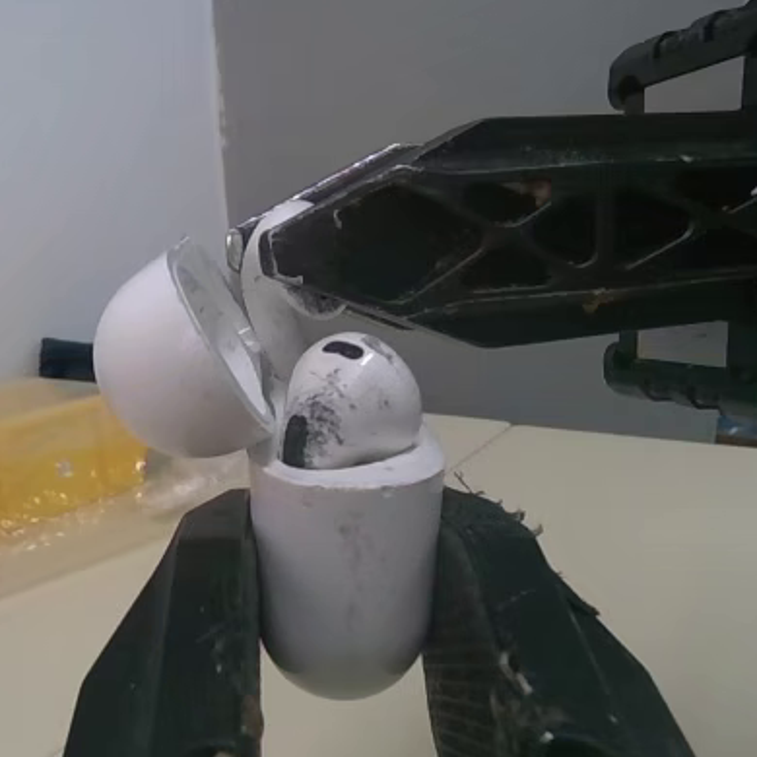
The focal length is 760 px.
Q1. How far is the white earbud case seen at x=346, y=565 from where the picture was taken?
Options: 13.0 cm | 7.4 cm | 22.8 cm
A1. 7.4 cm

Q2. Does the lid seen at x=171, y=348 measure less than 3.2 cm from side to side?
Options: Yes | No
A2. Yes

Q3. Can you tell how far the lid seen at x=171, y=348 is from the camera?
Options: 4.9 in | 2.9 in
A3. 2.9 in

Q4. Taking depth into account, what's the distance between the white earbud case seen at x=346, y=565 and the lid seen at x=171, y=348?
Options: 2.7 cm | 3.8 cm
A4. 2.7 cm

